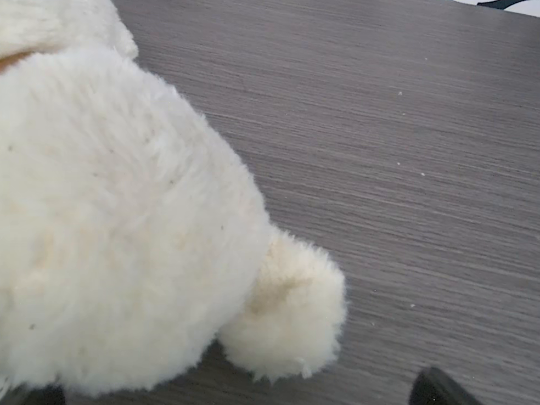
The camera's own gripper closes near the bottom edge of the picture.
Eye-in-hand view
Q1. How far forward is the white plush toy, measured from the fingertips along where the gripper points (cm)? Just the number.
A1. 1.0

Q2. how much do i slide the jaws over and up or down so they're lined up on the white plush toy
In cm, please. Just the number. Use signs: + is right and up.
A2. [-5.0, 4.7]

